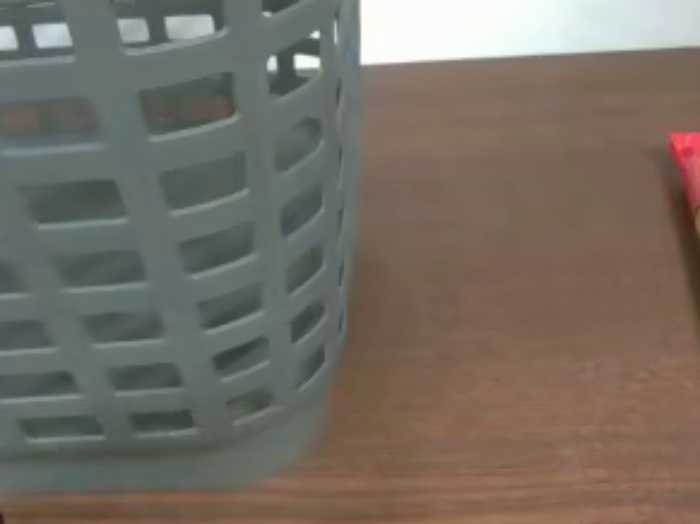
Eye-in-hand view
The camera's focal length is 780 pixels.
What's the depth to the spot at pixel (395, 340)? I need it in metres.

0.353

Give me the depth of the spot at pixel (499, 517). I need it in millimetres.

275

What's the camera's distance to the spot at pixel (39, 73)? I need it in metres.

0.176

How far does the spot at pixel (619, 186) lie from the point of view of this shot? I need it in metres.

0.435

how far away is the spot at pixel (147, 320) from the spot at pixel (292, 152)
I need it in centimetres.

6.8

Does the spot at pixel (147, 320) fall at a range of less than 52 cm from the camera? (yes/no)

yes

